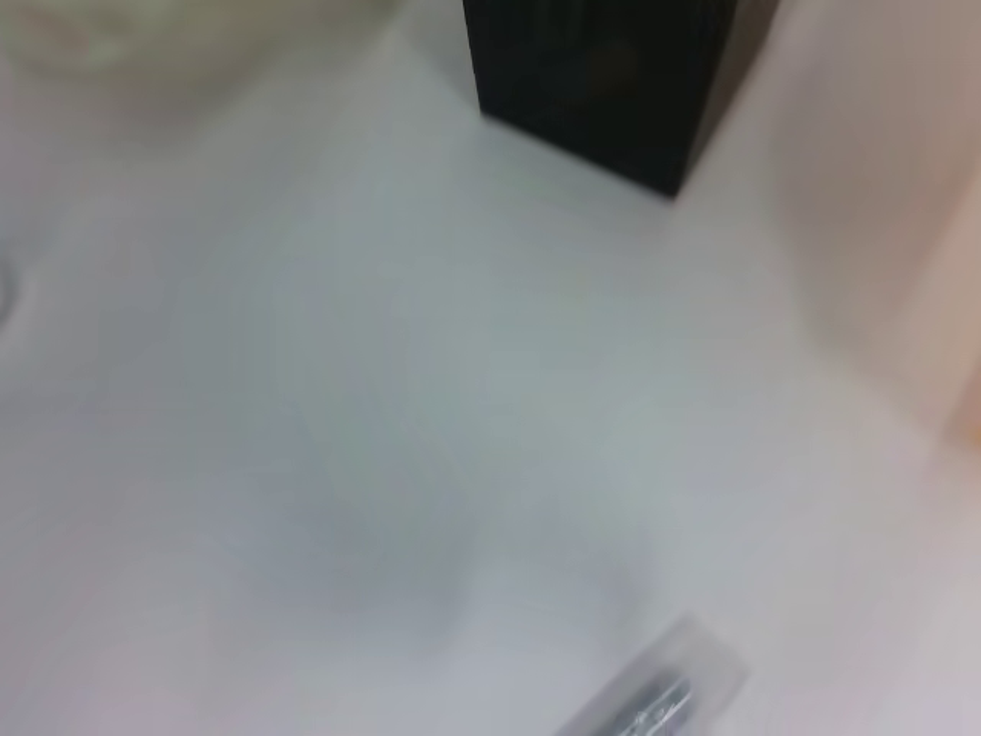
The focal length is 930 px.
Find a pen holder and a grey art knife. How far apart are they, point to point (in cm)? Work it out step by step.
Pen holder: pixel (598, 78), depth ≈ 25.0 cm
Grey art knife: pixel (644, 710), depth ≈ 25.8 cm
Gap in the image plane ≈ 17.3 cm
Depth gap = 25.8 − 25.0 = 0.8 cm
Straight-line distance = √(gap in the image plane² + depth gap²) = √(17.3² + 0.8²) = 17.3 cm
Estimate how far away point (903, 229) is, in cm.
28.9
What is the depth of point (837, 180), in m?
0.294
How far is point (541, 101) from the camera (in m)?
0.277
